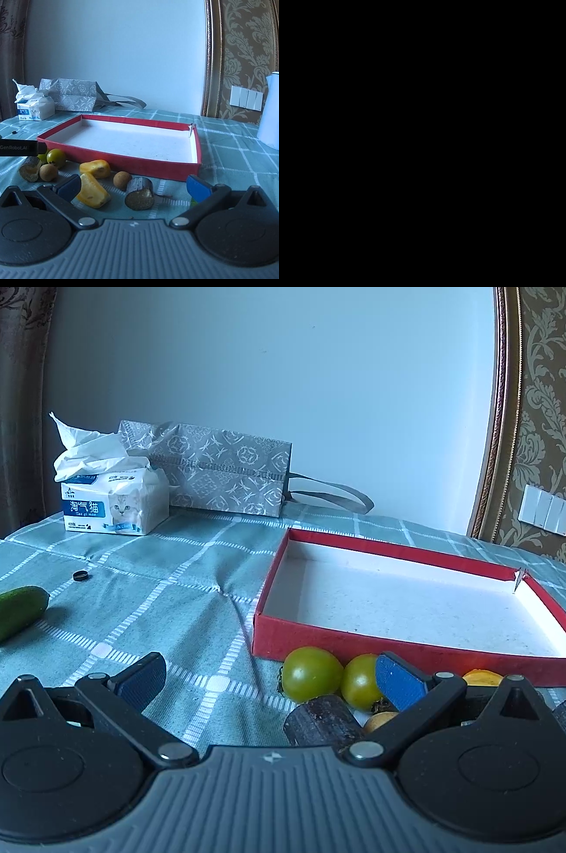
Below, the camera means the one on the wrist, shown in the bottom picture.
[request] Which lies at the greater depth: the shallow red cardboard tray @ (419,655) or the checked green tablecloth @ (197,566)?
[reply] The checked green tablecloth
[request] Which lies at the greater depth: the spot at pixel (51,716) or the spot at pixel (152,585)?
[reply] The spot at pixel (152,585)
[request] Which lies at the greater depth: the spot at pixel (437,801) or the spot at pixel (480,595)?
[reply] The spot at pixel (480,595)
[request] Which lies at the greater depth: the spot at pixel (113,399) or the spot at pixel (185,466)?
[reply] The spot at pixel (113,399)
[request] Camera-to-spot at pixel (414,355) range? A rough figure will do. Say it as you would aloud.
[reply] Fifty-nine centimetres
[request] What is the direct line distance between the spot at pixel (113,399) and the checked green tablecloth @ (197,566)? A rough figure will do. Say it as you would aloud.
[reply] Seventy-two centimetres
